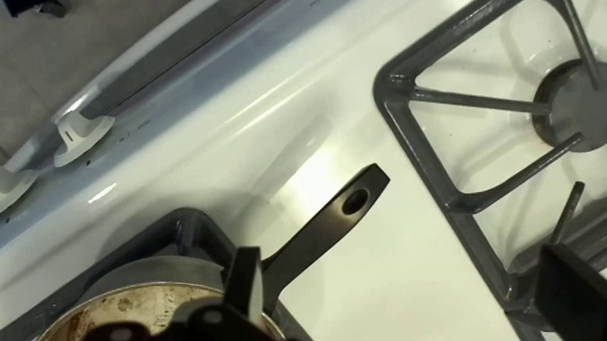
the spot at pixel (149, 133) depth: 35.5 cm
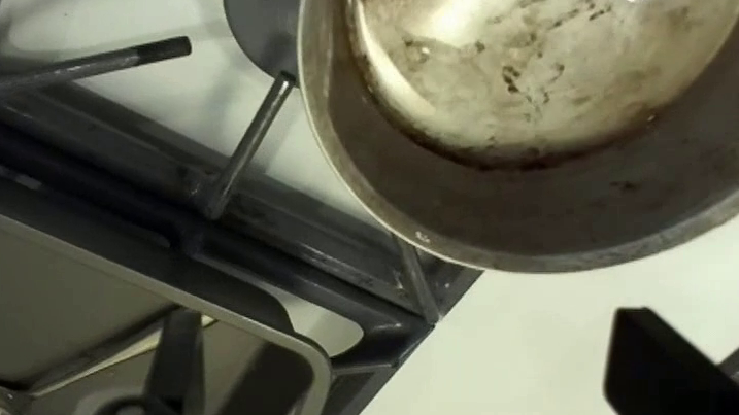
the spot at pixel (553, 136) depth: 29.4 cm
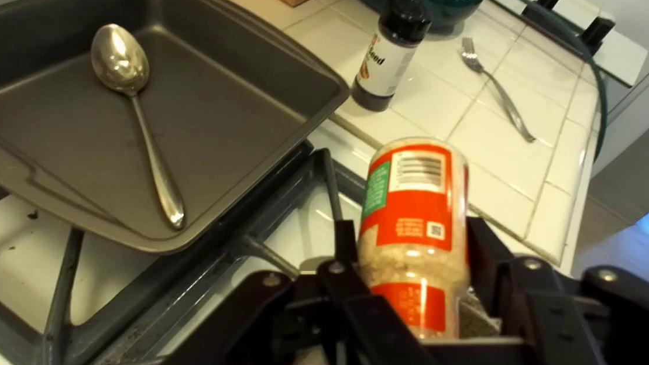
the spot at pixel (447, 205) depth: 14.8 cm
